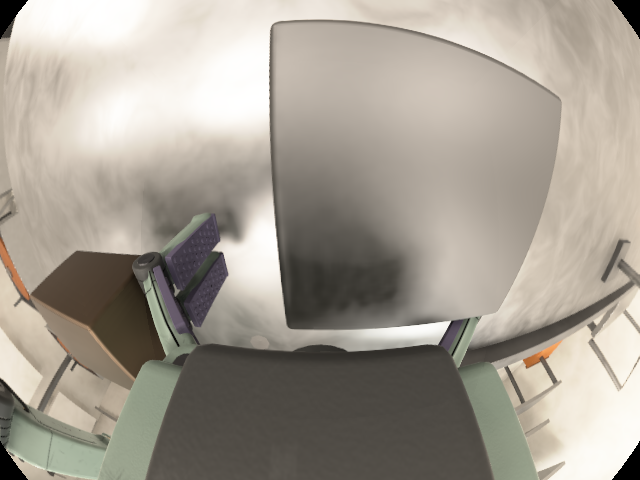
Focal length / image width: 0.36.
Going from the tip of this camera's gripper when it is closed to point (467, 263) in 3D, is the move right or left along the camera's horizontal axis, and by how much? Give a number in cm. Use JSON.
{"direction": "right", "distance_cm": 4.2}

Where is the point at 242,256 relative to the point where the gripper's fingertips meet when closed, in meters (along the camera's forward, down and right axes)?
(0.027, 0.008, -0.056)

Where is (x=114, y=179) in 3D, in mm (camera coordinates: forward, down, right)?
(126, -49, -166)

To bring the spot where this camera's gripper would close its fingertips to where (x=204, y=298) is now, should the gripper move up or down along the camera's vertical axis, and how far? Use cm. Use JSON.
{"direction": "down", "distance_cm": 2.7}

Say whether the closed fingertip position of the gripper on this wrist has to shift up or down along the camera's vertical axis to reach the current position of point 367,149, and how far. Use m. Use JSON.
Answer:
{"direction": "up", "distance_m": 0.022}

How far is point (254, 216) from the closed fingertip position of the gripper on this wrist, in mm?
48

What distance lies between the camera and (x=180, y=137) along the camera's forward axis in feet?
0.384

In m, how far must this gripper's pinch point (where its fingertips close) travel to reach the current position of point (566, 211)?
0.263

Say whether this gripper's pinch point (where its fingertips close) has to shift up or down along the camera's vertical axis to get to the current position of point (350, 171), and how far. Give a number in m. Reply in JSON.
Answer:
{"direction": "up", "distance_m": 0.018}

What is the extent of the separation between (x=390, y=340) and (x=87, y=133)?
34.7 cm

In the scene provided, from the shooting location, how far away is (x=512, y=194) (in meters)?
0.044

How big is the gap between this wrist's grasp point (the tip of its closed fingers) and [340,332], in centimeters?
11.0

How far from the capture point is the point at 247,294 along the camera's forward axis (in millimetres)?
178

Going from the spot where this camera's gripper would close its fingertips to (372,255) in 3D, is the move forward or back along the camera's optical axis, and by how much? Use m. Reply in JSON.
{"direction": "back", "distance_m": 0.080}

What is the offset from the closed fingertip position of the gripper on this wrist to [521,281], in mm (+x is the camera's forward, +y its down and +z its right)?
(46, 42, 223)

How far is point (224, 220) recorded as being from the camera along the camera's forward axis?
146 mm

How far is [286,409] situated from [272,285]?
0.162 meters

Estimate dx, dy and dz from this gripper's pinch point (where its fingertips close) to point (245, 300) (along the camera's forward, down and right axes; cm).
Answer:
(4.9, 4.7, -6.3)

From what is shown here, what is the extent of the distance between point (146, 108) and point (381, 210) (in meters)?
0.165

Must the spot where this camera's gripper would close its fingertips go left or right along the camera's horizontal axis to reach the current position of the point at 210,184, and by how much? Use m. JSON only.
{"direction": "left", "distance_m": 0.071}
